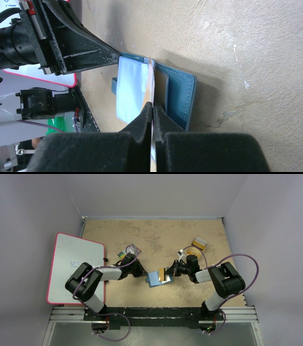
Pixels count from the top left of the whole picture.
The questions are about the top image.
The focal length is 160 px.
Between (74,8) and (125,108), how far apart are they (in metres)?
0.42

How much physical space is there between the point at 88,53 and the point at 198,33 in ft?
0.53

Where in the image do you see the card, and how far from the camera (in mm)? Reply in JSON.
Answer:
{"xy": [151, 80], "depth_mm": 155}

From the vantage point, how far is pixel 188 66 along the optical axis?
0.464 ft

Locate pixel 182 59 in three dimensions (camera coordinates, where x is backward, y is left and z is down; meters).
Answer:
(-0.146, -0.027, -0.027)

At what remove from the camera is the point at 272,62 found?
0.09m

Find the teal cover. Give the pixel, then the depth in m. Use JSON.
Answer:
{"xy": [180, 94], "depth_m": 0.132}

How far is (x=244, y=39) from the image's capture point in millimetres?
102

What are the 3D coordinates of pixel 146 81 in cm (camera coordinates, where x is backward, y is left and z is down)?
(-17.8, 1.0, -0.8)

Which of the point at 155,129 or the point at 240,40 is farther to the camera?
the point at 240,40

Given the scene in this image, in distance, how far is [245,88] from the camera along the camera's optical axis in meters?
0.10

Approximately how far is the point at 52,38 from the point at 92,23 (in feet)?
0.53

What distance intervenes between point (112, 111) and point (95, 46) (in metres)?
0.13

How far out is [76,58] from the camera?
0.22 m

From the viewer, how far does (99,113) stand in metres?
0.37

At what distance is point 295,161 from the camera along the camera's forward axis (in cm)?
8.7

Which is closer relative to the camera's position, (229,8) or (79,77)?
(229,8)

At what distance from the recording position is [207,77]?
127 millimetres

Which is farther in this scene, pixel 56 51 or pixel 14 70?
pixel 14 70
